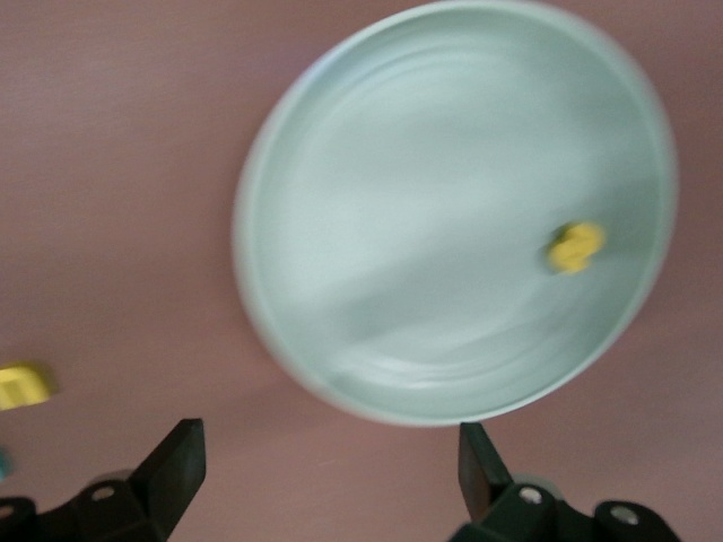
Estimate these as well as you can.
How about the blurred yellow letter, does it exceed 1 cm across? yes
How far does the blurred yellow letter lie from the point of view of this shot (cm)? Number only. 22.1
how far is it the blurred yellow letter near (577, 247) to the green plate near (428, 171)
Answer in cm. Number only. 8.7
